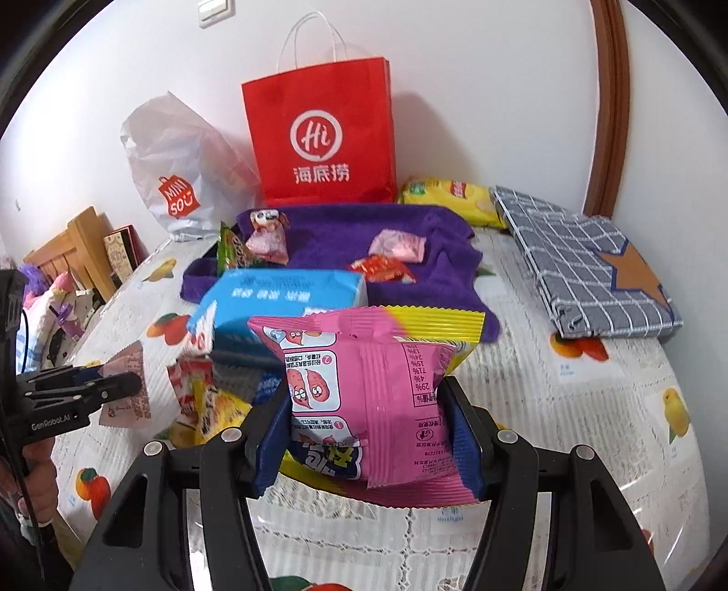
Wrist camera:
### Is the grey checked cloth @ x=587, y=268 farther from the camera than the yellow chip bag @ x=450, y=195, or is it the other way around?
the yellow chip bag

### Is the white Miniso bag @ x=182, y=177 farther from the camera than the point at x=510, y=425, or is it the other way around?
the white Miniso bag @ x=182, y=177

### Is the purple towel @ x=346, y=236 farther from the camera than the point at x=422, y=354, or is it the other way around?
the purple towel @ x=346, y=236

